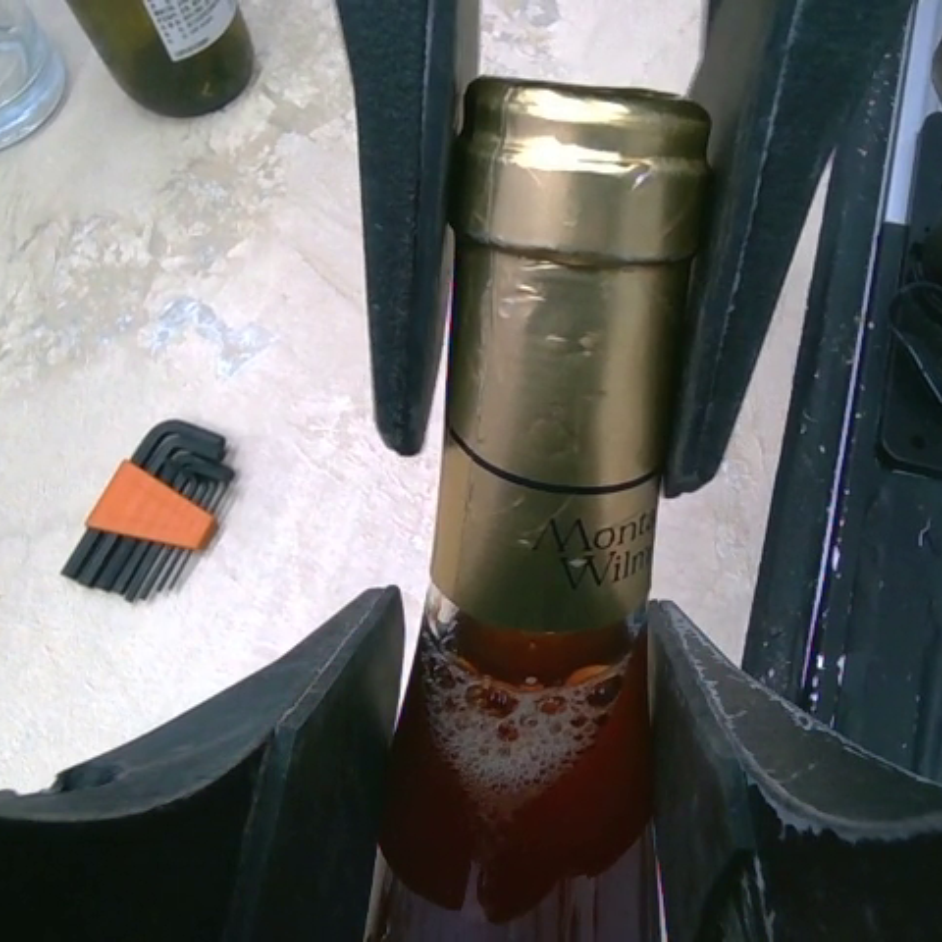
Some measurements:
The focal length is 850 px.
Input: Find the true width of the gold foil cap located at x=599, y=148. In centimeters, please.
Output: 1.6 centimetres
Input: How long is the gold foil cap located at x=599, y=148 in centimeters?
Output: 2.5 centimetres
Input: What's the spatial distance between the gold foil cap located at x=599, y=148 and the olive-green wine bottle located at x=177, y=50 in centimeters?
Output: 41.3 centimetres
